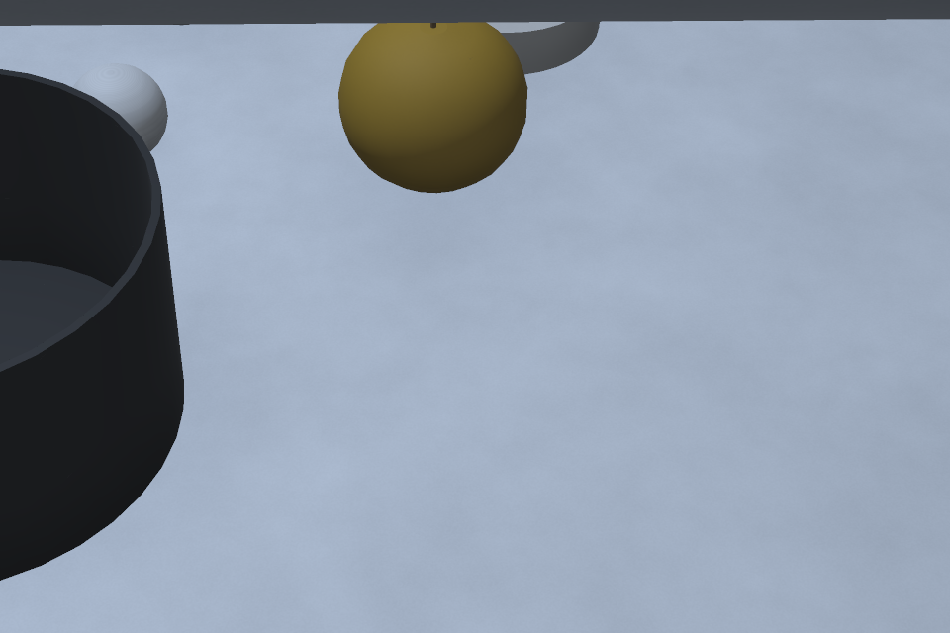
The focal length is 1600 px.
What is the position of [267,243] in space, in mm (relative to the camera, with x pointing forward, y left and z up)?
(663, 86, 30)

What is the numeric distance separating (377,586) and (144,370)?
107 mm

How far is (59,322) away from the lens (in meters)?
0.621

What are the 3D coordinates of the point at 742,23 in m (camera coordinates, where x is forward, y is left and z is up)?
(0.786, -0.132, 0.144)

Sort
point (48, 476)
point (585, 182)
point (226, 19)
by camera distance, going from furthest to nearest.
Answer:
1. point (585, 182)
2. point (48, 476)
3. point (226, 19)

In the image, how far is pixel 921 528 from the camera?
1.841 ft

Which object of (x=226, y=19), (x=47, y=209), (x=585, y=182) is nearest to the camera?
(x=226, y=19)

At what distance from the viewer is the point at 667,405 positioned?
601 mm

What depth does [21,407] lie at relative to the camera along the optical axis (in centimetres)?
49.1

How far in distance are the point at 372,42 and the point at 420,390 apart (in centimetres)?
14.9

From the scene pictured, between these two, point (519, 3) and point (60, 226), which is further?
point (60, 226)

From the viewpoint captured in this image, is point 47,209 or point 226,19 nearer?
point 226,19

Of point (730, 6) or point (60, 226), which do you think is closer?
point (730, 6)

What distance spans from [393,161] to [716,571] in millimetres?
217

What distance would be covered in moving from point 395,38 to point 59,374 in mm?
222

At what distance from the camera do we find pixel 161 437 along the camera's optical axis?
0.568 metres

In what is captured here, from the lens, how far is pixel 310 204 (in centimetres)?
68.2

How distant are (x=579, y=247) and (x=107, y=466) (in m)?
0.224

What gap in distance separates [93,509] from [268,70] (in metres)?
0.276

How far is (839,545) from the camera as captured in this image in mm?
555

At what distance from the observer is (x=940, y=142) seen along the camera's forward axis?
72.0 cm

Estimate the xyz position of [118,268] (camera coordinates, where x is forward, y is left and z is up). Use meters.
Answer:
(0.625, 0.139, 0.019)

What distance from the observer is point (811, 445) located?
0.588 meters
